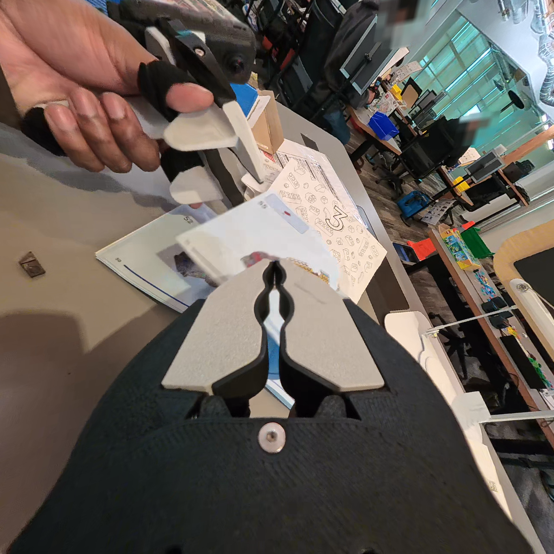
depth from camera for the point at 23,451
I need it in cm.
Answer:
12.5
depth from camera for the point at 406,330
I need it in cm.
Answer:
40.6
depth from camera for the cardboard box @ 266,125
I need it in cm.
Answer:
45.5
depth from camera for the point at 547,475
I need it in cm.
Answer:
233.9
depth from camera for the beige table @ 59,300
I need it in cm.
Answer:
16.2
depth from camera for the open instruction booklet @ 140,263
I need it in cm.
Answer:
20.3
